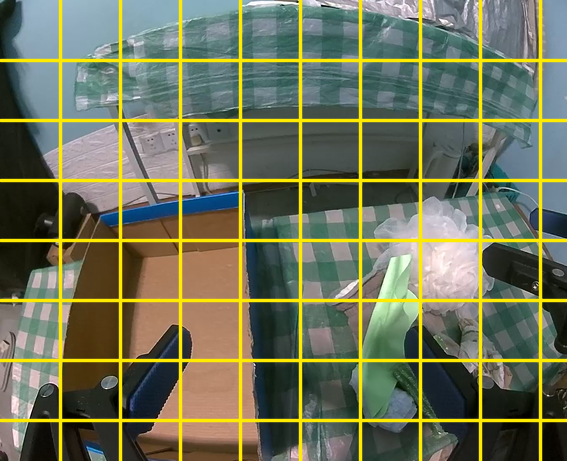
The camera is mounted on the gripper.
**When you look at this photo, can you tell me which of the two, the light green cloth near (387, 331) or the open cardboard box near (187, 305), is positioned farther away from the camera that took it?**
open cardboard box

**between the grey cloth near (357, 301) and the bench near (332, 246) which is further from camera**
bench

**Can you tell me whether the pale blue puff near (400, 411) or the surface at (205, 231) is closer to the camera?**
pale blue puff near (400, 411)

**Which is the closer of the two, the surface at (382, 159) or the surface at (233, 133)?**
surface at (233, 133)

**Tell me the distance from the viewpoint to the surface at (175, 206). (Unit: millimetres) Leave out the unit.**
318

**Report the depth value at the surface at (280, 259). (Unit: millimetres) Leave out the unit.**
374

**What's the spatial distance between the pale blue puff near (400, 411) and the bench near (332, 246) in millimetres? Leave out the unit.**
262

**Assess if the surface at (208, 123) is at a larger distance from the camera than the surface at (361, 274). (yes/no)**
Yes

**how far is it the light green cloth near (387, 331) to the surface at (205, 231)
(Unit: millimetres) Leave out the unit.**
271

